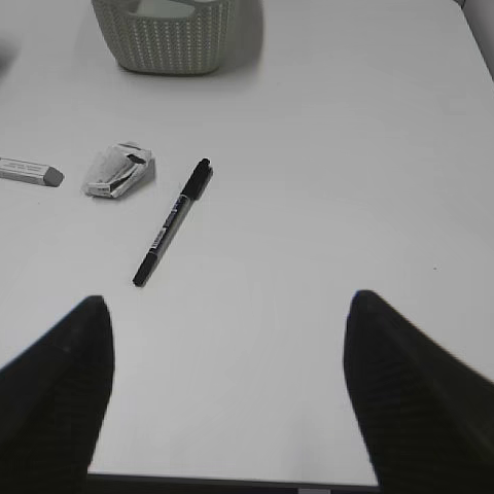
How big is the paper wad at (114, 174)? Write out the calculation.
True size: about 5.6 cm
Edges: (103, 197), (132, 142)
Size in pixels = sqrt((132 - 103)^2 + (197 - 142)^2) = 62 px
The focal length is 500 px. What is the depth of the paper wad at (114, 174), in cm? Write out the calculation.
Distance from the camera = focal length * true size / size in pixels = 500 * 5.6 / 62 = 45.2 cm
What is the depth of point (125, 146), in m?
0.450
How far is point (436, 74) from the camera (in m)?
0.556
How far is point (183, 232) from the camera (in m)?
0.423
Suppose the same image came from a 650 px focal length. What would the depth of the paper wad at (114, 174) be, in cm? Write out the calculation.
Distance from the camera = focal length * true size / size in pixels = 650 * 5.6 / 62 = 58.7 cm
